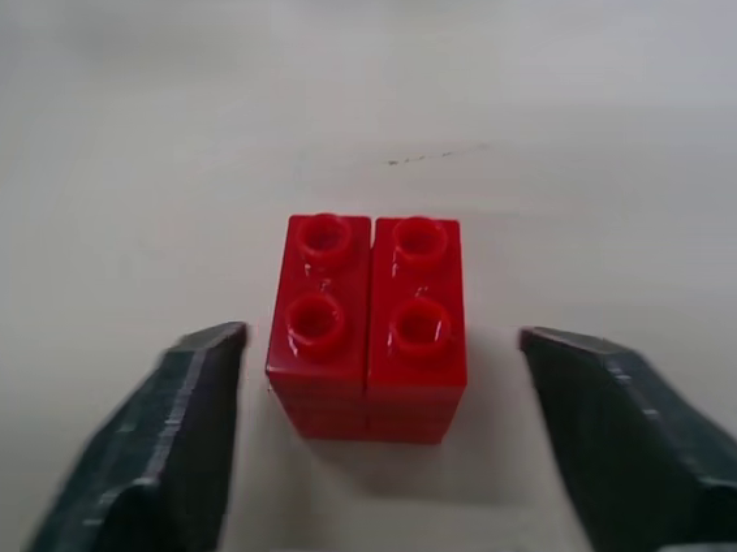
If I'm looking through this camera, how far away is the point at <413, 152>? Tell me briefly.
Answer:
0.152 m from the camera.
Let me know the depth of the cube at <360, 322>. Tell me briefly.
Answer:
Looks like 0.088 m.
The point at <535, 452> is how far from the camera? Tell me briefly.
Answer:
0.102 m from the camera.
Say which is nearer to the lens: the point at <685, 428> or the point at <430, 435>. Tell me briefly.
Answer:
Going with the point at <685, 428>.
